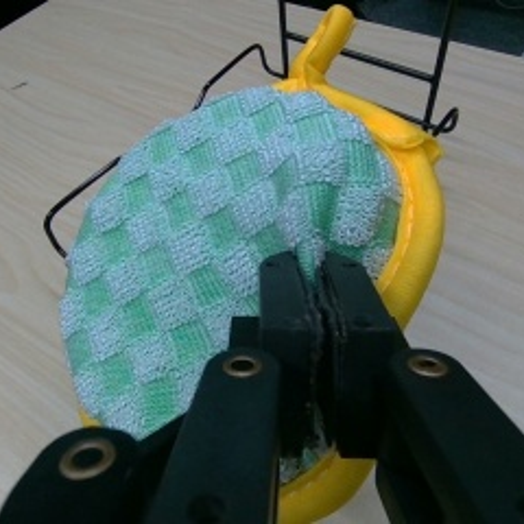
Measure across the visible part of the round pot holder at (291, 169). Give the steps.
Actual span ≈ 12.6 cm
Opposite edges: (69, 364), (420, 131)
Span in the image = sqrt((420 - 69)^2 + (364 - 131)^2) = 421 px
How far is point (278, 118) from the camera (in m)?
0.130
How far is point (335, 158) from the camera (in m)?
0.110
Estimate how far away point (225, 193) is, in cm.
12.8
